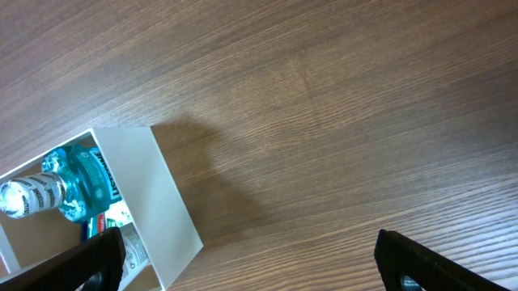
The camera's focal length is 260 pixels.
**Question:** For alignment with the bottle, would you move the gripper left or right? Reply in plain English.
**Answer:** Left, no doubt.

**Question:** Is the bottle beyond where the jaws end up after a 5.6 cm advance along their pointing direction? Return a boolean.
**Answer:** True

